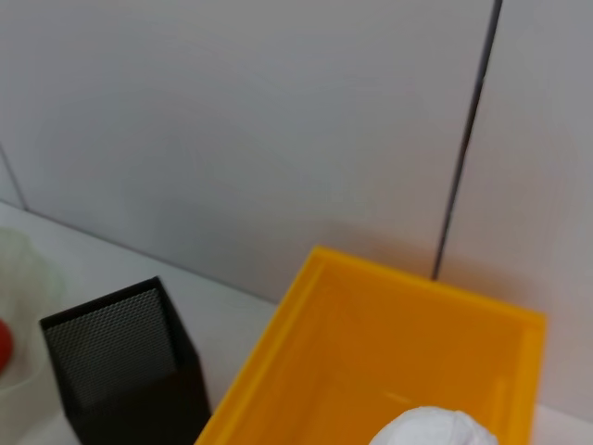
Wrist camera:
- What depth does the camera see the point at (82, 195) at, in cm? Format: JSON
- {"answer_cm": 49.9}
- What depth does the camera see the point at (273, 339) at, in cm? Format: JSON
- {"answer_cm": 30.2}
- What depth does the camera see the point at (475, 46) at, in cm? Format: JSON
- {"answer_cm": 26.5}
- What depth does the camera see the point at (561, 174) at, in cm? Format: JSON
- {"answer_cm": 28.7}
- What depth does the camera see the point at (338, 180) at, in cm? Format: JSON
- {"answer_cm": 35.4}
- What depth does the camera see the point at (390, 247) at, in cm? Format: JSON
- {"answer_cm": 37.1}
